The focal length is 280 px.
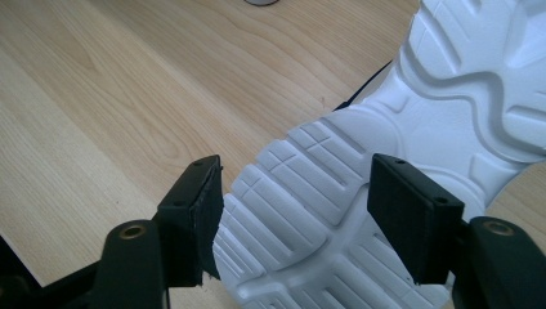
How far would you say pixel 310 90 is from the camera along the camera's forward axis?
21.7 centimetres

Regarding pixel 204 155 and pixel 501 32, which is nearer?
pixel 501 32

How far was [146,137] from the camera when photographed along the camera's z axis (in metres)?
0.206

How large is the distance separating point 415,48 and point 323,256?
9.5 cm

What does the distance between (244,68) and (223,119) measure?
4.6 centimetres

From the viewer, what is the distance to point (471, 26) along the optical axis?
0.106m

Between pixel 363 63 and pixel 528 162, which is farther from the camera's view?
pixel 363 63

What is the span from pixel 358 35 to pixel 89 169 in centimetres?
23.3

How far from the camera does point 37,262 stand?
7.08 inches

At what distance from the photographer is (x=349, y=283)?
0.121m

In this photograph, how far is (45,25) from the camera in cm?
23.7

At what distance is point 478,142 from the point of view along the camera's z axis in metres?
0.112

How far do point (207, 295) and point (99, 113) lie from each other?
0.155m

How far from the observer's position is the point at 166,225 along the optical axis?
0.068m

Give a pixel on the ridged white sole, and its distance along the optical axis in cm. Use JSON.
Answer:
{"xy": [451, 83], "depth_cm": 11.1}

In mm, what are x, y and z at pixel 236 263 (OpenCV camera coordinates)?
(-18, 54, 141)

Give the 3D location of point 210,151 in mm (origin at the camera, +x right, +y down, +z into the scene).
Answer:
(-44, -3, 202)

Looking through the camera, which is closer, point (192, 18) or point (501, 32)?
point (501, 32)
